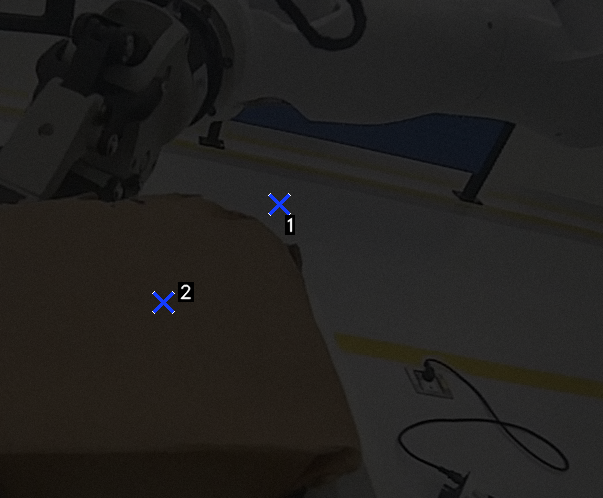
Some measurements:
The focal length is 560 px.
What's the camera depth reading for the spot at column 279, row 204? ~279 cm
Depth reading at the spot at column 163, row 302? ~11 cm
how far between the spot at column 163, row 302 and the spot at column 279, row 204 ~269 cm
